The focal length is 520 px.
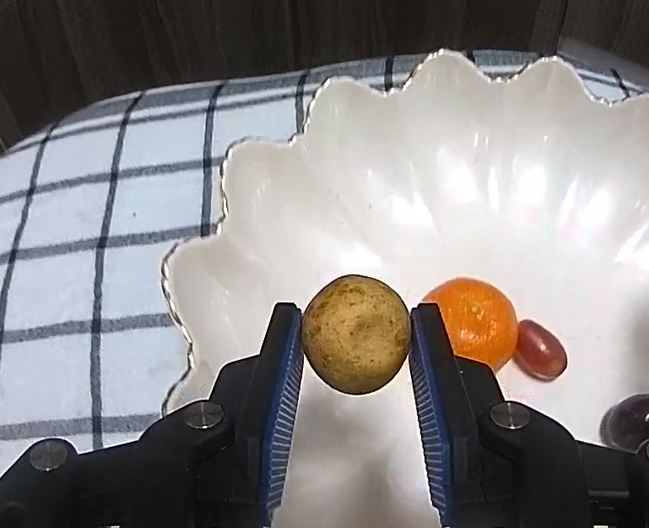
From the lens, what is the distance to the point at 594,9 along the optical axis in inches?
16.91

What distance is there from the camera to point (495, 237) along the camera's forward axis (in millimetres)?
267

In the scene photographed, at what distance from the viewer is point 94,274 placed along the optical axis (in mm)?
266

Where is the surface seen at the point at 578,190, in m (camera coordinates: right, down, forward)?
(0.140, -0.037, 0.260)

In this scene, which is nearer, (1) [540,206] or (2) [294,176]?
(2) [294,176]

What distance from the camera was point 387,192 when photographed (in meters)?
0.27

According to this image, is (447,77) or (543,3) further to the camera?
(543,3)

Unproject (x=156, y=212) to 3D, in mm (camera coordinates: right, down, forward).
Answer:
(-98, -28, 291)

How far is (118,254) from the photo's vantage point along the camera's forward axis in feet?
0.90

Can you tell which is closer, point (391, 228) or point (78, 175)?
point (391, 228)

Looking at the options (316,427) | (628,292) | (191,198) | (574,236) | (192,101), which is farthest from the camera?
(192,101)

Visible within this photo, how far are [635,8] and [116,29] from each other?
1.784ft

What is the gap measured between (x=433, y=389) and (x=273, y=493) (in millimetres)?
33

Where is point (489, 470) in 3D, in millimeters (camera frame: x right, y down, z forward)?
(24, 32, 71)

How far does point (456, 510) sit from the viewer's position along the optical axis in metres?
0.07

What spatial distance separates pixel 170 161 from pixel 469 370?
0.27 metres

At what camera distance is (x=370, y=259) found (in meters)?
0.26

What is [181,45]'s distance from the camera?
0.57 meters

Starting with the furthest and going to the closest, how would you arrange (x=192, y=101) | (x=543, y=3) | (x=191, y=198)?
(x=543, y=3) → (x=192, y=101) → (x=191, y=198)

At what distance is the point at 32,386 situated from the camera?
0.743 feet

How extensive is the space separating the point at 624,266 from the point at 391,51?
49.1cm

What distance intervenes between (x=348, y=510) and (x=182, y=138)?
0.25 metres

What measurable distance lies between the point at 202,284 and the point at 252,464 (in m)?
0.13
